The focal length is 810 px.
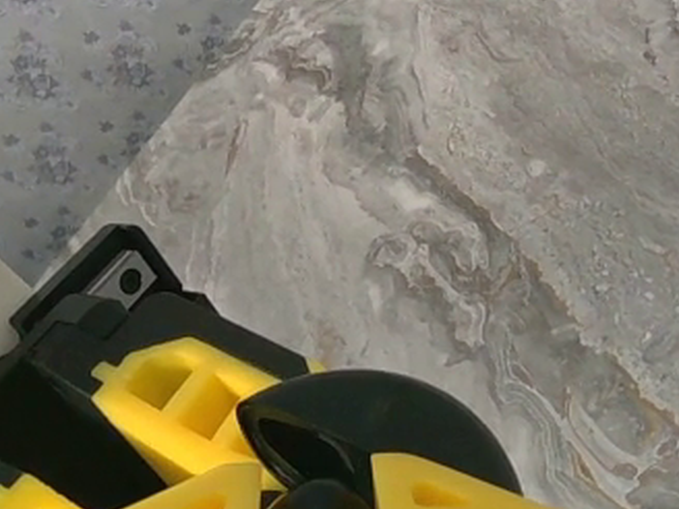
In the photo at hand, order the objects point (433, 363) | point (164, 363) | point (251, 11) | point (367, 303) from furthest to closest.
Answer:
1. point (251, 11)
2. point (367, 303)
3. point (433, 363)
4. point (164, 363)

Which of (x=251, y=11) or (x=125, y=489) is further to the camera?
(x=251, y=11)

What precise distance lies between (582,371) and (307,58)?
340 millimetres

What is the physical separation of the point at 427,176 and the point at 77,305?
345 millimetres

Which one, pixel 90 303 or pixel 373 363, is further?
pixel 373 363

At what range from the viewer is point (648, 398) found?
13.92 inches

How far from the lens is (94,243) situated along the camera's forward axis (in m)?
0.18

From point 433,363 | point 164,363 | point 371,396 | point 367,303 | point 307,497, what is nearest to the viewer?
point 307,497

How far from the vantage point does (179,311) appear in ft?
0.51

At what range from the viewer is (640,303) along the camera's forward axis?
0.37m

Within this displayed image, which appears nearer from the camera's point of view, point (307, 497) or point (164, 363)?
point (307, 497)

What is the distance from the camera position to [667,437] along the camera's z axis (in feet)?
1.12

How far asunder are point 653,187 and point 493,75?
0.14 meters

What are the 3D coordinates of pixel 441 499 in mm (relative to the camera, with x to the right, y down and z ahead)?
(10, 24, 83)

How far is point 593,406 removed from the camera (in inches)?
14.44

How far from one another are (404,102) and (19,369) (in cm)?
40.5

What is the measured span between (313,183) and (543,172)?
0.555 ft

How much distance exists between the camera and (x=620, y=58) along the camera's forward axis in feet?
1.43

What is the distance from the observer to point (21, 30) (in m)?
0.66

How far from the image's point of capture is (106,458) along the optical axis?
6.25 inches

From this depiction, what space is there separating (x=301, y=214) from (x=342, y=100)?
9.0 centimetres

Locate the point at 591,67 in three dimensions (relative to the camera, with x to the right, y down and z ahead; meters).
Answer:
(0.139, -0.104, 0.445)

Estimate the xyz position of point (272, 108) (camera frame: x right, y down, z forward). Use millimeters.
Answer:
(-52, -112, 614)
